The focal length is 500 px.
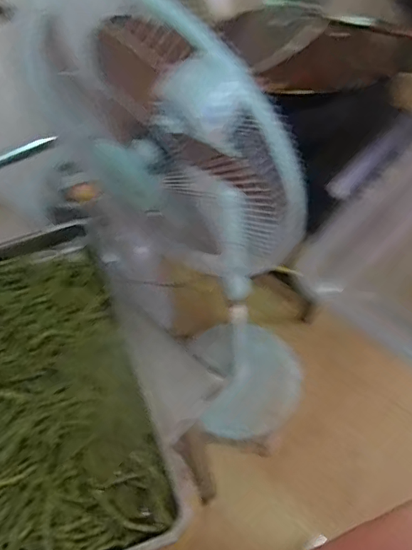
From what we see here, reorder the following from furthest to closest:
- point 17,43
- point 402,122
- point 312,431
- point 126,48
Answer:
point 312,431, point 402,122, point 17,43, point 126,48

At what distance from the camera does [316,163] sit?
1133 millimetres

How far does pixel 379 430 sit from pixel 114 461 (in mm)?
762

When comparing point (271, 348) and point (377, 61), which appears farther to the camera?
point (271, 348)

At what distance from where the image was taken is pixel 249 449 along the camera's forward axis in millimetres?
1304

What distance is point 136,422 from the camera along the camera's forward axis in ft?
2.262

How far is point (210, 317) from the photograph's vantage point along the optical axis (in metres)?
1.659

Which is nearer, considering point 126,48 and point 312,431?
point 126,48

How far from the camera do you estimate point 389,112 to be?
1.151m

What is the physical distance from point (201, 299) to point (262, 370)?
39.2 cm

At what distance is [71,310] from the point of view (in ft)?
2.598

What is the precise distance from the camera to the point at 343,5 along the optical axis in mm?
1179

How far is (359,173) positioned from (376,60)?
0.881 feet

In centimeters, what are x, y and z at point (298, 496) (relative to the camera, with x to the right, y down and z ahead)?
(23.5, 56.1, 124.5)

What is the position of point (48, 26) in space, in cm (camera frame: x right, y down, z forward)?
(-19.3, -30.3, 62.3)

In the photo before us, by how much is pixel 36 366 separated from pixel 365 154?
85.7 cm

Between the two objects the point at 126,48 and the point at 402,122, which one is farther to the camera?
the point at 402,122

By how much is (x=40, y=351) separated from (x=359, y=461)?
0.835m

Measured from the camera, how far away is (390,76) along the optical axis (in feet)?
3.808

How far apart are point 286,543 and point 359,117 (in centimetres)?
101.5

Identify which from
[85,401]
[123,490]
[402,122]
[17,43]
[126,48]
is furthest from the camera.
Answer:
[402,122]

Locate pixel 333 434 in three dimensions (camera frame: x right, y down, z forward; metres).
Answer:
(0.338, 0.420, 1.303)

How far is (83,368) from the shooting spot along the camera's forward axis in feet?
2.424
